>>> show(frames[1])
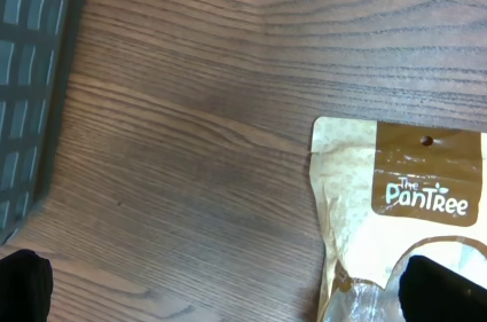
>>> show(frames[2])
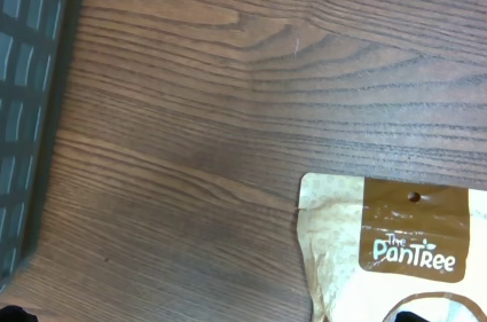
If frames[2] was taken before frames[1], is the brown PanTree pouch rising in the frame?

yes

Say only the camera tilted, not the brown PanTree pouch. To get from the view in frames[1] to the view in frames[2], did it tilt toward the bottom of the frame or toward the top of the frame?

toward the top of the frame

